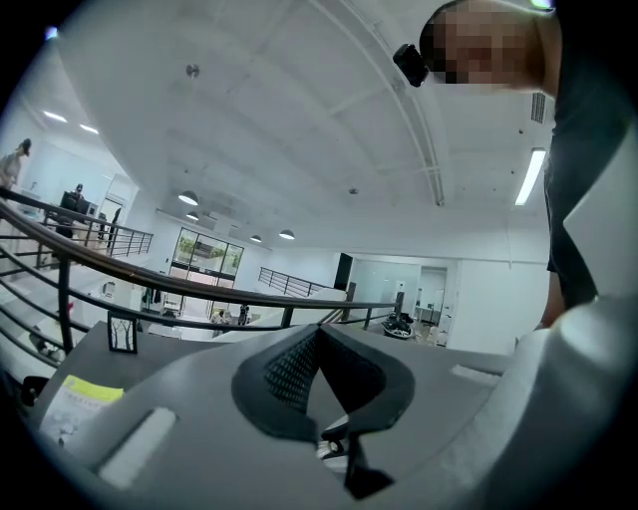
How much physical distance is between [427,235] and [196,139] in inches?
237.35

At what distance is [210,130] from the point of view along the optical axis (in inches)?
91.16

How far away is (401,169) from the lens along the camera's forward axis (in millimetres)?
2657

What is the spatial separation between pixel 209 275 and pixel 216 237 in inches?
75.78

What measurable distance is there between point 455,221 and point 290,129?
13.152 ft

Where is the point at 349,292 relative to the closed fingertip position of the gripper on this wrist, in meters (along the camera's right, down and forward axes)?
(0.867, 1.101, 4.138)

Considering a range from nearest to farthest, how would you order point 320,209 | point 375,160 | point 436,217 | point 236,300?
point 236,300
point 375,160
point 436,217
point 320,209

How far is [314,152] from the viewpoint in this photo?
283.7cm

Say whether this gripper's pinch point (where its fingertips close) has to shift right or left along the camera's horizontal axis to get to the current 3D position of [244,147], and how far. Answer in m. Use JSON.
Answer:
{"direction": "left", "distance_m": 1.744}

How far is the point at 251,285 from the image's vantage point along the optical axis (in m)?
7.06

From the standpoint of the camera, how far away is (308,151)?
111.83 inches

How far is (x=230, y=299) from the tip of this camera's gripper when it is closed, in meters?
0.88

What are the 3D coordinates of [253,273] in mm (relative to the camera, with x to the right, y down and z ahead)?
(-3255, 1030, 7093)

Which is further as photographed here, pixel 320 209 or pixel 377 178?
pixel 320 209

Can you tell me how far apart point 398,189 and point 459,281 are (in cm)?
302.4

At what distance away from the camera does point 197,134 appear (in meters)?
2.35

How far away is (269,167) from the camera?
11.571 ft

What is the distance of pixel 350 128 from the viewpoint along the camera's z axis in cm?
208.6

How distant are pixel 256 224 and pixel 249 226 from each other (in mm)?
344

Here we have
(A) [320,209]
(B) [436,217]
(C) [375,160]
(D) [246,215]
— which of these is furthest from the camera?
(D) [246,215]

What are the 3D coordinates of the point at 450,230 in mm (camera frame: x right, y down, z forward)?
(3000, -510, 2801)

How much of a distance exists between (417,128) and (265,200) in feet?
16.06

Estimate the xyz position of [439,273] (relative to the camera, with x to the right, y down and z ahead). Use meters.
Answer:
(5.050, 0.875, 5.345)

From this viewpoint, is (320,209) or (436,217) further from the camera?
(320,209)

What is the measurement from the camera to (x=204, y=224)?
5.82m

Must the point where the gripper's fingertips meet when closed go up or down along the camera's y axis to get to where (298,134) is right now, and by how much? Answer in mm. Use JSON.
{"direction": "up", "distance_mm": 2320}
